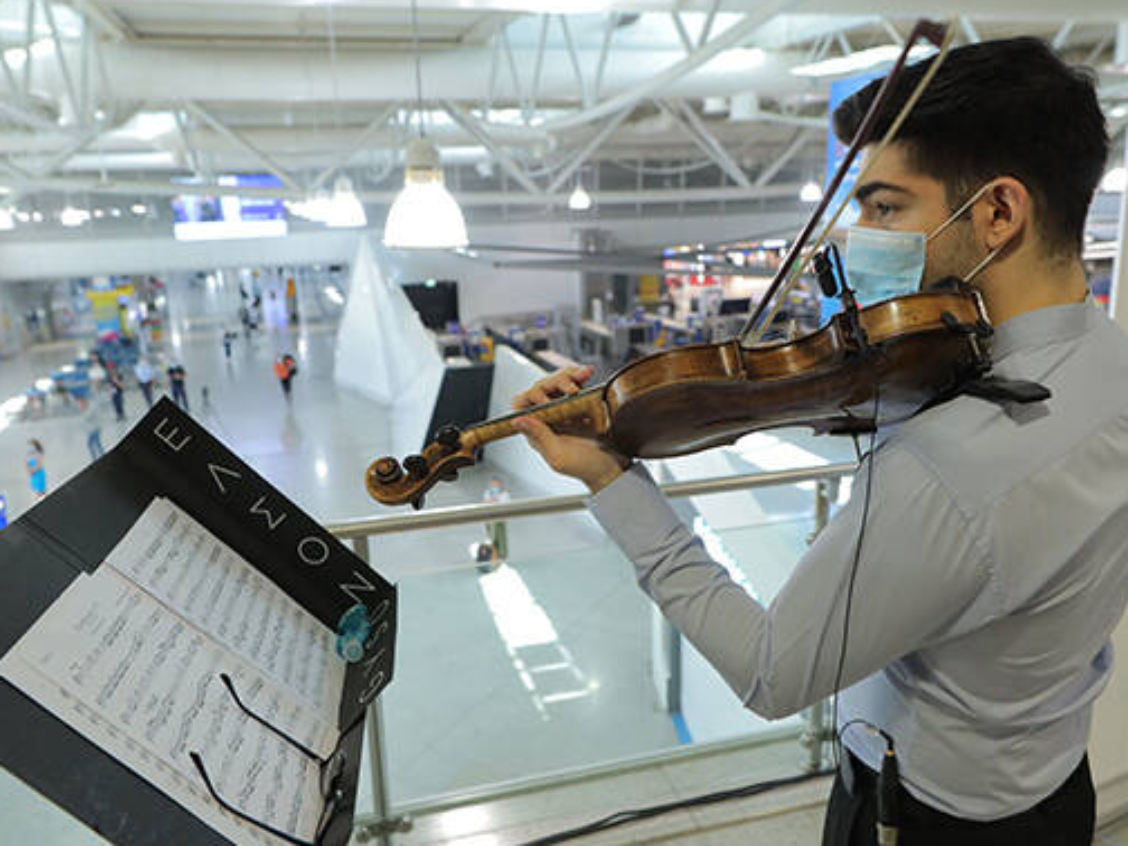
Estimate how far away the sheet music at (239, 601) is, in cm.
111.8
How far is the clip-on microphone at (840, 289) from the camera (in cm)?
95.7
